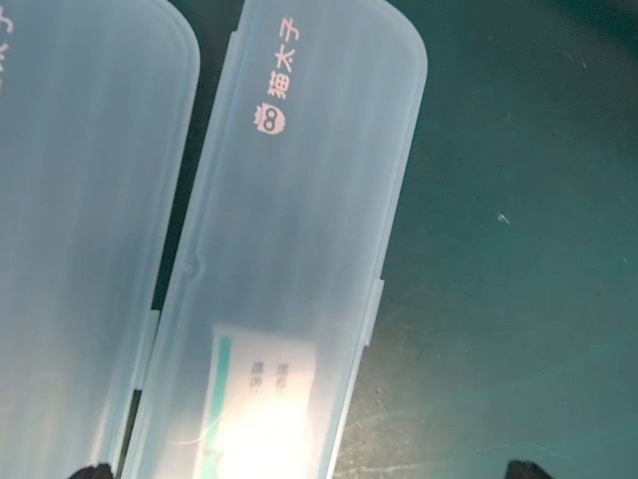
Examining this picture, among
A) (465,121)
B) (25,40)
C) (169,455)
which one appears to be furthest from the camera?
(465,121)

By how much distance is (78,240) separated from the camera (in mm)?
125

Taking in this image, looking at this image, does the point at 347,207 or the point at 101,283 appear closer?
the point at 101,283

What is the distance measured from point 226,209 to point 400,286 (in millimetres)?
81

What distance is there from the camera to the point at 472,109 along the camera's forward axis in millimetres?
179

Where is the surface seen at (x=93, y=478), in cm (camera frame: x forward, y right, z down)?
(8.6, -4.8, 4.7)

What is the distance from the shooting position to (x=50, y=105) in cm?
12.0

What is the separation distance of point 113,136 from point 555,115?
19.1 centimetres

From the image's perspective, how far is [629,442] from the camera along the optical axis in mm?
223

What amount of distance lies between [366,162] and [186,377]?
0.10 m

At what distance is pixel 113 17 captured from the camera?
0.12 m

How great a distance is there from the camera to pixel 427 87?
0.563ft

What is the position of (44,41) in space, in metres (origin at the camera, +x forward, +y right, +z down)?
(0.118, -0.082, -0.055)

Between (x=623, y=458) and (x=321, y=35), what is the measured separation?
0.835ft

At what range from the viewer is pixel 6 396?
122 mm

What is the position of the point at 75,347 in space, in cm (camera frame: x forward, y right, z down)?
(12.6, -7.7, 3.2)

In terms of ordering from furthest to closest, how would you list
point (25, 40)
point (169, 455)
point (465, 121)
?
point (465, 121) → point (169, 455) → point (25, 40)

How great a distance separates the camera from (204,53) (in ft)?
0.48

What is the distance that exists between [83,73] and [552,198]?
0.657ft

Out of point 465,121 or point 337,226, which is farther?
point 465,121

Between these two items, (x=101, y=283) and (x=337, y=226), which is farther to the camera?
(x=337, y=226)

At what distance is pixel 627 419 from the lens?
22.1cm

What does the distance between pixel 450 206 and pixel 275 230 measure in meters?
0.08
